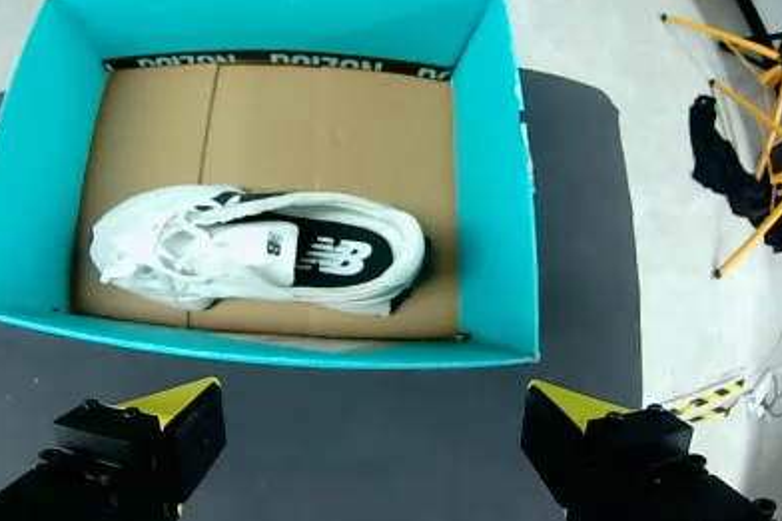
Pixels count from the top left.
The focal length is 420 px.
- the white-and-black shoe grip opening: 3.0 inches.
